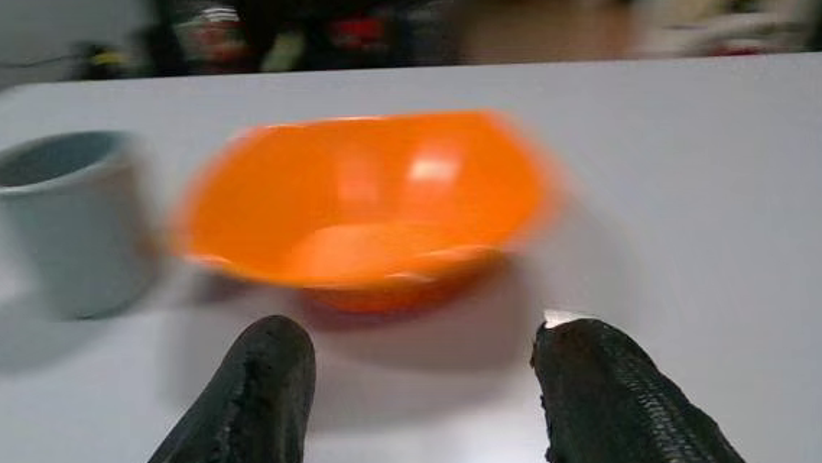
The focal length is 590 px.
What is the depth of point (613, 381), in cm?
7.5
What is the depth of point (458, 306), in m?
0.318
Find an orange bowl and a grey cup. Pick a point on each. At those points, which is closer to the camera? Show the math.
Orange bowl: pixel (363, 207), depth ≈ 38.5 cm
Grey cup: pixel (65, 213), depth ≈ 29.5 cm
Depths: 29.5 < 38.5
Closer to the camera: grey cup
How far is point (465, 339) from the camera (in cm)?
29.9
